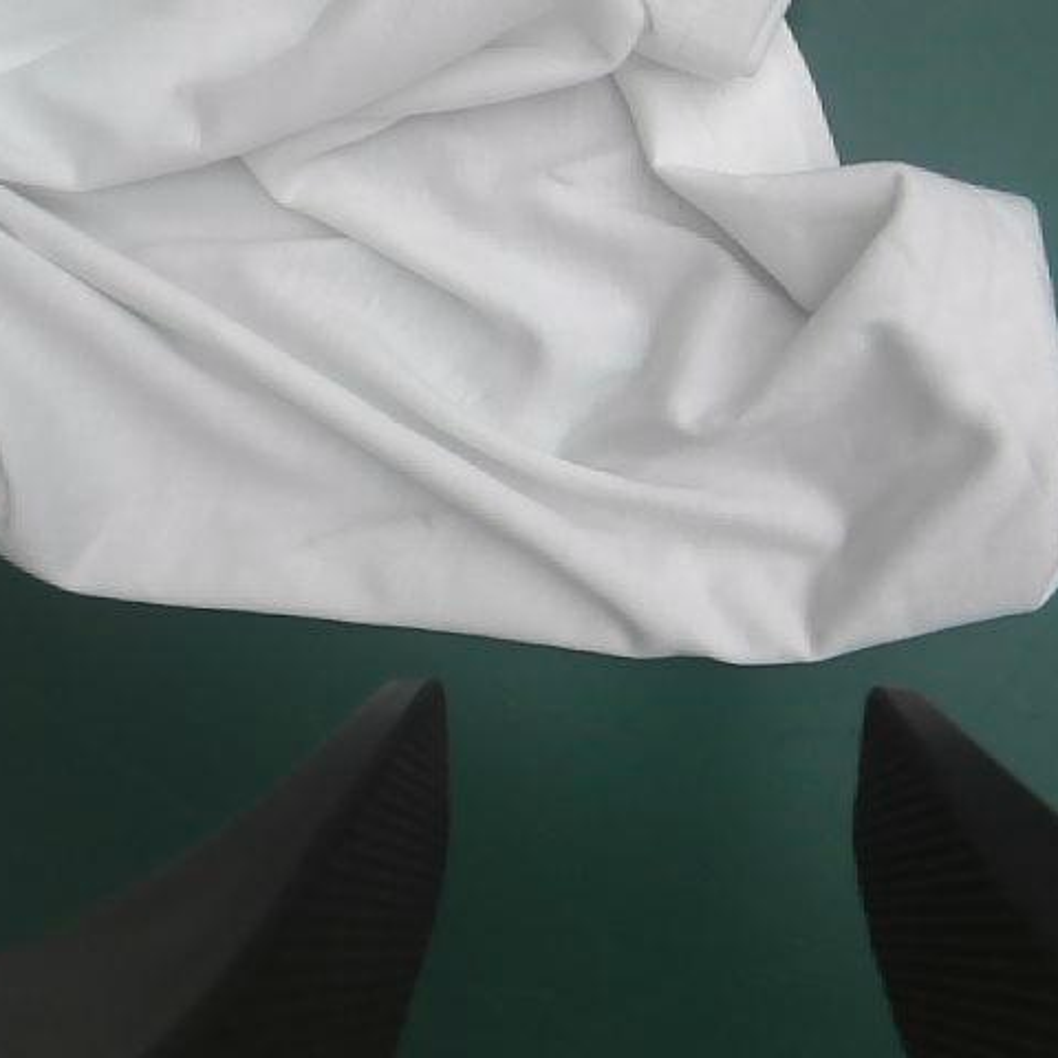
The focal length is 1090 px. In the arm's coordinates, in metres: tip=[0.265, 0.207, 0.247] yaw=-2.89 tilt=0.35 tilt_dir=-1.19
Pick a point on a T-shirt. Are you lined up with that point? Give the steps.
T-shirt: at (556, 353)
Spot straight below the gripper: (673, 599)
Gap right in the picture ≈ -0.030 m
Gap up in the picture ≈ 0.061 m
Picture right, in the arm's axes = (cos(yaw), sin(yaw)) = (cos(-2.89), sin(-2.89)) = (-0.969, -0.249)
Picture up, in the arm's axes = (-sin(yaw), cos(yaw)) = (0.249, -0.969)
Move = gap right * picture right + gap up * picture up = -0.030 * (-0.969, -0.249) + 0.061 * (0.249, -0.969) = (0.044, -0.052) m
Goal = tip + move = (0.265, 0.207) + (0.044, -0.052) = (0.309, 0.155) m
Distance to move = sqrt(0.044^2 + (-0.052)^2) = 0.068 m
Lined up (within 0.02 m)? 0.068 >= 0.02, so no
